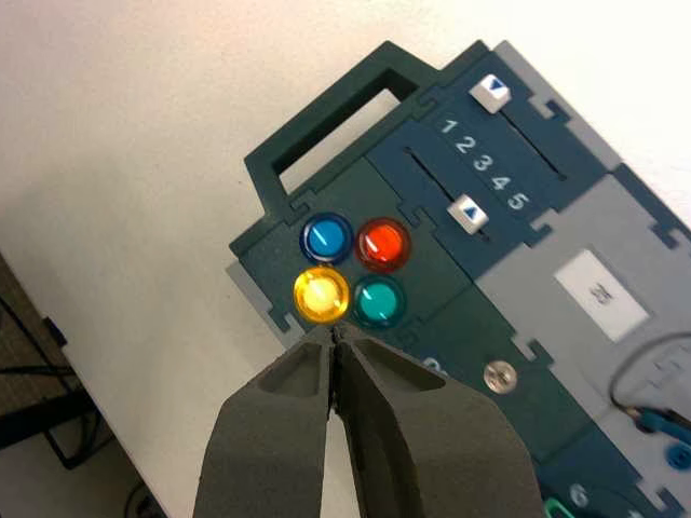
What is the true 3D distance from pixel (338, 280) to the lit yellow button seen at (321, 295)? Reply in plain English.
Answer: Around 14 mm, point to point.
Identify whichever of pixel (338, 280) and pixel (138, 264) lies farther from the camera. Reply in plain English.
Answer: That would be pixel (138, 264).
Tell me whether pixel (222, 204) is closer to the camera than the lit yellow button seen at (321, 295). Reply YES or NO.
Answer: NO
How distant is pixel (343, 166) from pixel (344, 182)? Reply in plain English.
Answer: I get 10 mm.
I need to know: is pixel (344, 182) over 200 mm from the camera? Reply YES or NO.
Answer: YES
